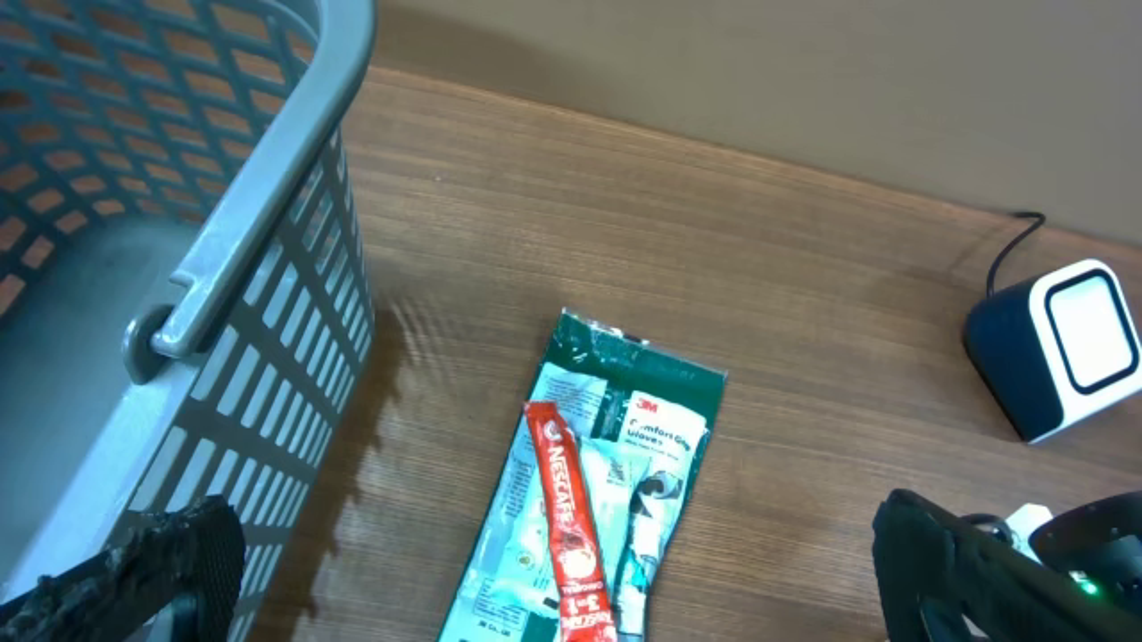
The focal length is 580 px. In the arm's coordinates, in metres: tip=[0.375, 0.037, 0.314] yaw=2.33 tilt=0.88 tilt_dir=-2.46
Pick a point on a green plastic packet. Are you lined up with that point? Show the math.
Green plastic packet: at (636, 398)
Going straight down, the gripper lands at: (524, 565)
Gap right in the image ≈ 0.078 m
Gap up in the image ≈ 0.116 m
Image right, in the arm's axes = (cos(yaw), sin(yaw)) = (cos(2.33), sin(2.33)) = (-0.688, 0.725)
Image up, in the arm's axes = (-sin(yaw), cos(yaw)) = (-0.725, -0.688)
Move = gap right × image right + gap up × image up = 0.078 × (-0.688, 0.725) + 0.116 × (-0.725, -0.688) = (-0.138, -0.023) m
New position = tip + move = (0.375, 0.037) + (-0.138, -0.023) = (0.237, 0.014) m
Distance to move = √((-0.138)² + (-0.023)²) = 0.140 m
Lined up (within 0.02 m)? 0.140 ≥ 0.02, so no
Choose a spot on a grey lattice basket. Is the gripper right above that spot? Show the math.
Grey lattice basket: at (188, 304)
Going straight down, the gripper lands at: (524, 565)
Gap right in the image ≈ -0.096 m
Gap up in the image ≈ 0.057 m
Image right, in the arm's axes = (cos(yaw), sin(yaw)) = (cos(2.33), sin(2.33)) = (-0.688, 0.725)
Image up, in the arm's axes = (-sin(yaw), cos(yaw)) = (-0.725, -0.688)
Move = gap right × image right + gap up × image up = -0.096 × (-0.688, 0.725) + 0.057 × (-0.725, -0.688) = (0.025, -0.109) m
New position = tip + move = (0.375, 0.037) + (0.025, -0.109) = (0.400, -0.072) m
Distance to move = √(0.025² + (-0.109)²) = 0.112 m
Lined up (within 0.02 m)? 0.112 ≥ 0.02, so no
